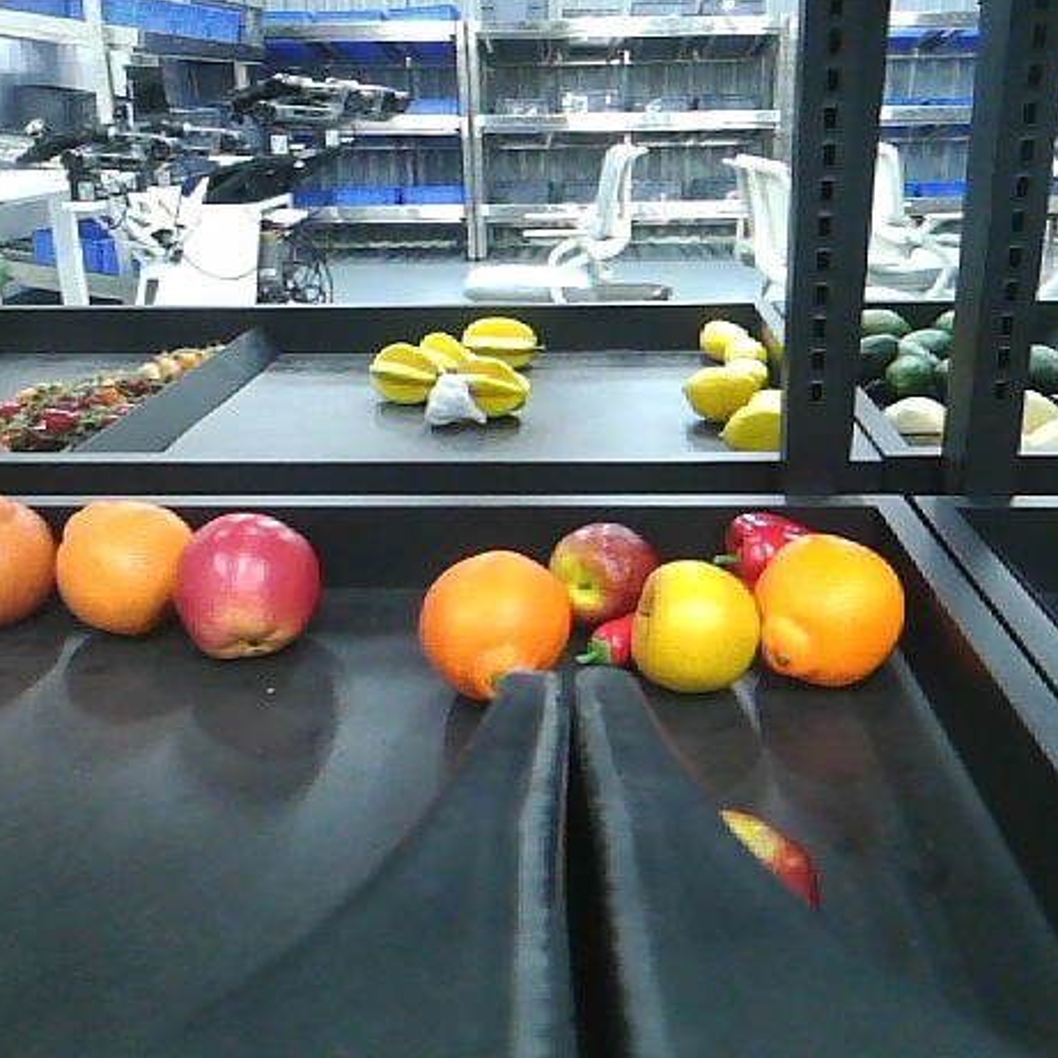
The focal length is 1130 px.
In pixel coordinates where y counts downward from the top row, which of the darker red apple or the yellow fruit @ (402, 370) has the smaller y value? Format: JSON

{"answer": "the yellow fruit"}

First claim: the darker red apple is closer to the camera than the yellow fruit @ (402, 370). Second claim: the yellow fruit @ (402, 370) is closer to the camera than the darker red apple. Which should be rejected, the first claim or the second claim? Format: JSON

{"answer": "the second claim"}

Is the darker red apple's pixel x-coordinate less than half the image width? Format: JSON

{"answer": "yes"}

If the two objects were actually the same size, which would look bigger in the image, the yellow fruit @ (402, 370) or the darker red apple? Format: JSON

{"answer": "the darker red apple"}

